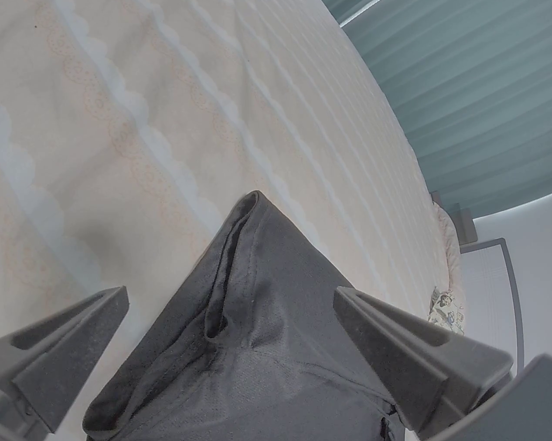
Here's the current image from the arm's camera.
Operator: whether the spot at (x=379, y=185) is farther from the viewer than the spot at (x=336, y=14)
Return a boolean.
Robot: False
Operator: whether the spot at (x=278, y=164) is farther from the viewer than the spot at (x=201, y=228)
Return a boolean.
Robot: True
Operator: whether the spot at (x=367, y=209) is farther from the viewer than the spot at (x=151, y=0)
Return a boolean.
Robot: True
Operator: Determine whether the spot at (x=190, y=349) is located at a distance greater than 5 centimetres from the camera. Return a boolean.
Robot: True
